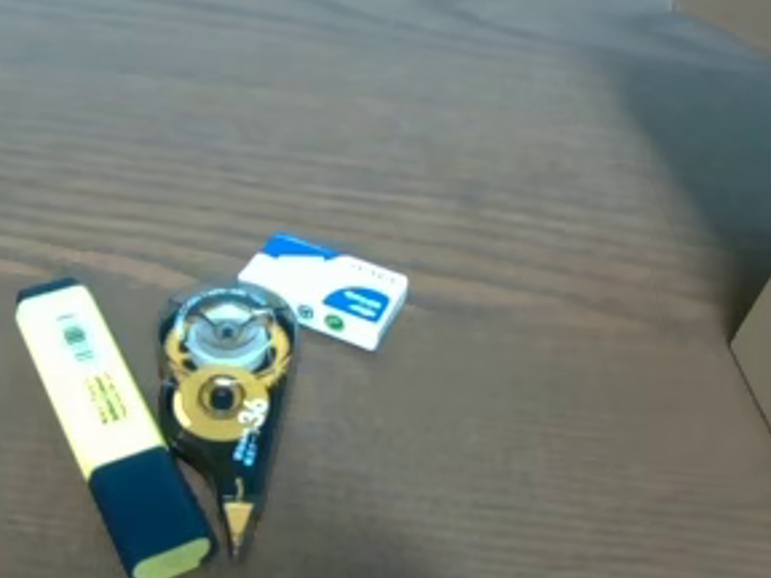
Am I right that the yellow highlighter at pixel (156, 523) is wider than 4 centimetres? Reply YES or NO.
NO

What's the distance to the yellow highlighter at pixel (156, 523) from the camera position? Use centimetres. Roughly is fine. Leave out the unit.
24

